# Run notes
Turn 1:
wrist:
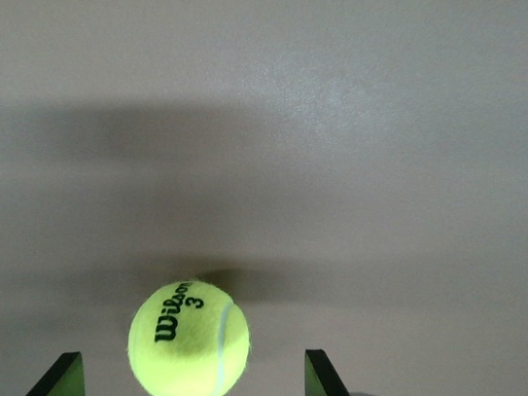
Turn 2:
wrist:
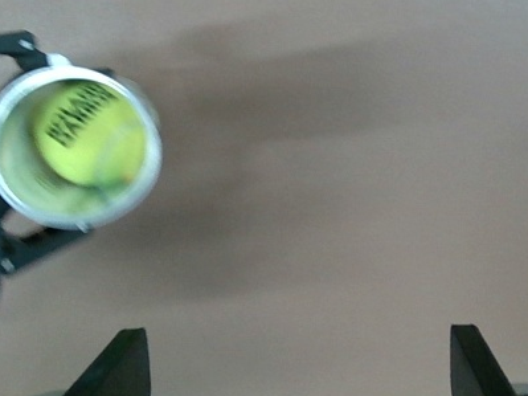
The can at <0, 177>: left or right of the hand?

Hmm, left.

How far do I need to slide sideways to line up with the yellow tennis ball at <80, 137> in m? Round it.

0.12 m left, approximately.

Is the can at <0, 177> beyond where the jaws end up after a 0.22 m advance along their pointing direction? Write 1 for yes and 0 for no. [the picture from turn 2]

0

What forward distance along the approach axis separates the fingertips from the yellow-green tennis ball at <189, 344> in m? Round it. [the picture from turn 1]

Approximately 0.02 m.

